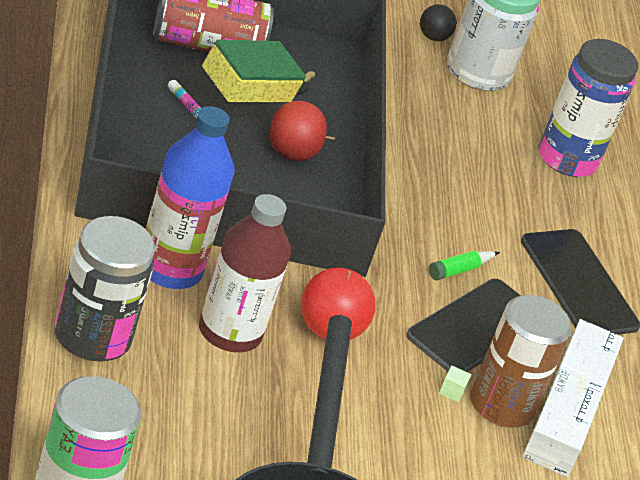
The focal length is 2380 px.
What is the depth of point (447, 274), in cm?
242.6
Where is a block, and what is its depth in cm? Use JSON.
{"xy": [455, 384], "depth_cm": 229.2}
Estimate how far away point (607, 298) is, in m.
2.47
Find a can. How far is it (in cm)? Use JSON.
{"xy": [520, 361], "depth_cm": 223.3}
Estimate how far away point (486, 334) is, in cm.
237.5
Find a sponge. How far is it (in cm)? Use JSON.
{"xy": [253, 71], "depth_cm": 244.1}
